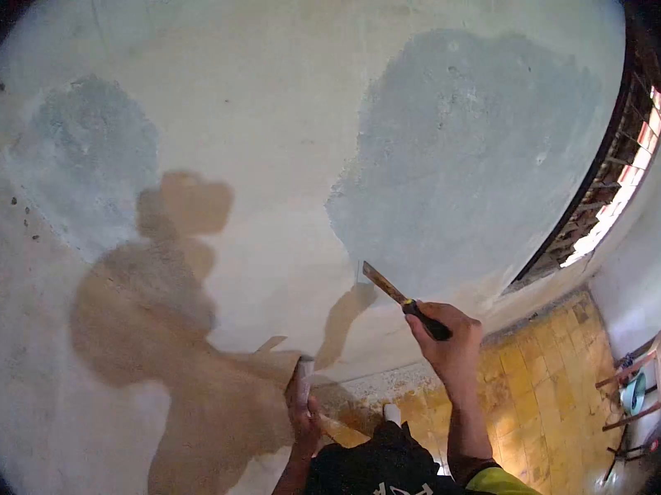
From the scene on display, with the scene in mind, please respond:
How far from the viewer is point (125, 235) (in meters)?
0.240

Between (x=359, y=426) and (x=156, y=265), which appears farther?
(x=359, y=426)

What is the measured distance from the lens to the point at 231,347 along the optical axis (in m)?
0.554

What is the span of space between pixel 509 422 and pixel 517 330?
69.4cm

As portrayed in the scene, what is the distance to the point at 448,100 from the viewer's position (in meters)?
0.208

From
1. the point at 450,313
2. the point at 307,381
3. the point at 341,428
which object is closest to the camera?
the point at 450,313

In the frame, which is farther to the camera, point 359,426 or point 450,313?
point 359,426

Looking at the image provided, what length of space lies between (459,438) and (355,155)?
447 millimetres

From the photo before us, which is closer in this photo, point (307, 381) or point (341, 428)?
point (307, 381)

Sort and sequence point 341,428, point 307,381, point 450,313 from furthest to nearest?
1. point 341,428
2. point 307,381
3. point 450,313

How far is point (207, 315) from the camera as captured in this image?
0.450 meters

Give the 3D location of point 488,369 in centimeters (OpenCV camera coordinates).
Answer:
(108.6, 81.3, 133.1)

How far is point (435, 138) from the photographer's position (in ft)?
0.805

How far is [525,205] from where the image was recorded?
1.228ft

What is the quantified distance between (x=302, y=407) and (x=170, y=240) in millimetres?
382

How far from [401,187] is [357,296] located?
0.270 metres

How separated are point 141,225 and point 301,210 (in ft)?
0.652

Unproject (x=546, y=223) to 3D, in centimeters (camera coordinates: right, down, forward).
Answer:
(52.4, -6.7, 44.7)

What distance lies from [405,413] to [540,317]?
1.290 meters

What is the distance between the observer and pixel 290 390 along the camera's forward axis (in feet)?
1.452

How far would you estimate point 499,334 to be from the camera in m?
1.459

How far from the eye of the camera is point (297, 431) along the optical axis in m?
0.418

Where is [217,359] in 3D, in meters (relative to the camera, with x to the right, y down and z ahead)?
(-0.288, 0.285, 0.556)
